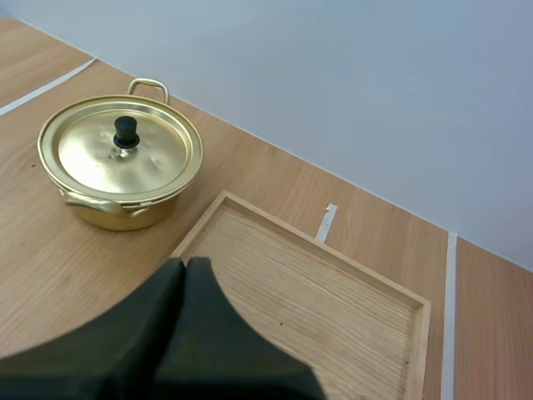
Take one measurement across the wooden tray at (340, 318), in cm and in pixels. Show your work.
True size ≈ 26.0 cm
Edges: (182, 243), (423, 374)
Apparent size = sqrt((423 - 182)^2 + (374 - 243)^2) = 274 px
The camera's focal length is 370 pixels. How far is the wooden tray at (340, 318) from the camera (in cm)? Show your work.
Depth = focal length * true size / apparent size = 370 * 26.0 / 274 = 35.1 cm
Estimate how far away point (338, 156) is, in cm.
52.6
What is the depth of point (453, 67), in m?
0.392
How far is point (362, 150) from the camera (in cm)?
50.3
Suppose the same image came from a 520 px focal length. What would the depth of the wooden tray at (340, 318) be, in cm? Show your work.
Depth = focal length * true size / apparent size = 520 * 26.0 / 274 = 49.3 cm
